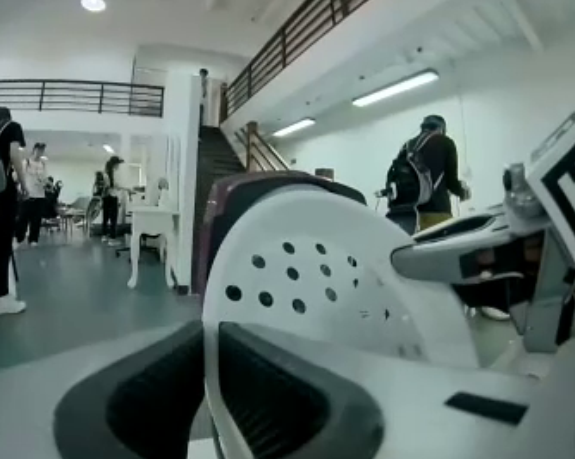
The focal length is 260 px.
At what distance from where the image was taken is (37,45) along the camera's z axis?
2831 millimetres

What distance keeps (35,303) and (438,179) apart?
3.127m

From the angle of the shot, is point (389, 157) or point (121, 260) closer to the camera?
point (121, 260)

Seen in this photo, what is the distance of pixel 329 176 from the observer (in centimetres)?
284.1

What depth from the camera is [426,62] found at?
263.7 cm

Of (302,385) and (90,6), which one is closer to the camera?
(302,385)

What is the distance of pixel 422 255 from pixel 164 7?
22.385 feet

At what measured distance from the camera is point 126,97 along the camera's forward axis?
4.342 metres

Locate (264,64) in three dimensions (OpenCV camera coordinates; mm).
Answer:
(-266, -2869, 4021)

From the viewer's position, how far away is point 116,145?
14.464 ft

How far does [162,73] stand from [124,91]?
3.269ft

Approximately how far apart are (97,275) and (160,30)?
5.433 m

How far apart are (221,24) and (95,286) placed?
607.9cm

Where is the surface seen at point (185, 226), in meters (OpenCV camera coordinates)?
(-0.894, -0.019, 2.164)

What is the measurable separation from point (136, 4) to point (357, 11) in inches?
197.74

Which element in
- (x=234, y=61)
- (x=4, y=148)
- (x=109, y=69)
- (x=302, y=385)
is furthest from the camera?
(x=234, y=61)

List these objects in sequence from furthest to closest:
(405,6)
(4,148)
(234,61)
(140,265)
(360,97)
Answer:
(234,61)
(360,97)
(140,265)
(405,6)
(4,148)

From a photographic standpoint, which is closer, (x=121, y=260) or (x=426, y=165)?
(x=426, y=165)

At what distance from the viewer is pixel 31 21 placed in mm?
2542

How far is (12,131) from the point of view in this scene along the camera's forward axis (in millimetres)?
997

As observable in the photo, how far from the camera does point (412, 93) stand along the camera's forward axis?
307.5 centimetres

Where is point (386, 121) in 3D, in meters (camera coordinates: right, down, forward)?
(1.399, -1.418, 3.424)

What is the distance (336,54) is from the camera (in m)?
2.524
